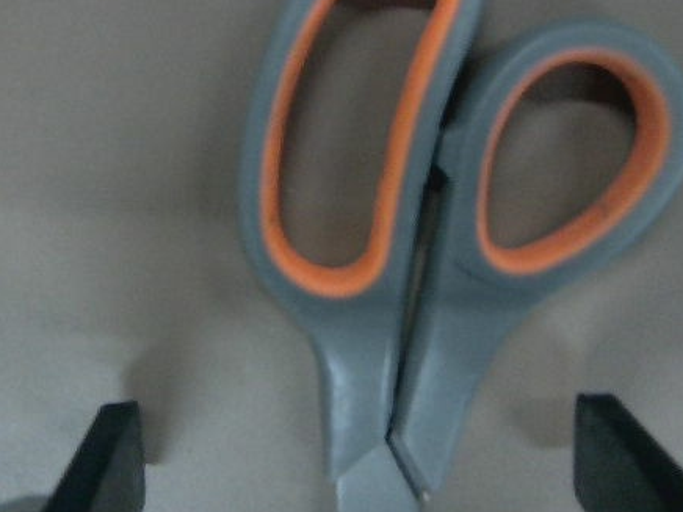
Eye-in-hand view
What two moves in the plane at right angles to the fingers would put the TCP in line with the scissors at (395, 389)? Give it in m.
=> 0.007 meters right, 0.015 meters up
